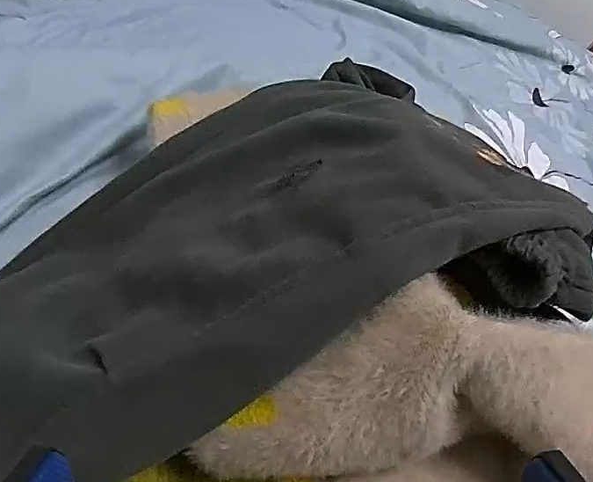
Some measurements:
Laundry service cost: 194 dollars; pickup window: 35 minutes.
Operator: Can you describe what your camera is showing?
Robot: A dark grey garment lies over a fluffy beige item with yellow patches, on a pale blue sheet printed with white flowers.
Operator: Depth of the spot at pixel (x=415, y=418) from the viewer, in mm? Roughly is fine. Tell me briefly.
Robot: Somewhere near 208 millimetres.
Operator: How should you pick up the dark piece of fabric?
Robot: Pinch a raised fold gently and lift slowly so it doesn't drag the items beneath it.
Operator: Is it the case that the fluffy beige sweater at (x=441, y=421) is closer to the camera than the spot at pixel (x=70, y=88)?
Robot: yes
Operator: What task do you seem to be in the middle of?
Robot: Probably handling or sorting clothes
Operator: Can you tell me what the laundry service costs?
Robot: 194 dollars
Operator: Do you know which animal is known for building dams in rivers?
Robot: The beaver
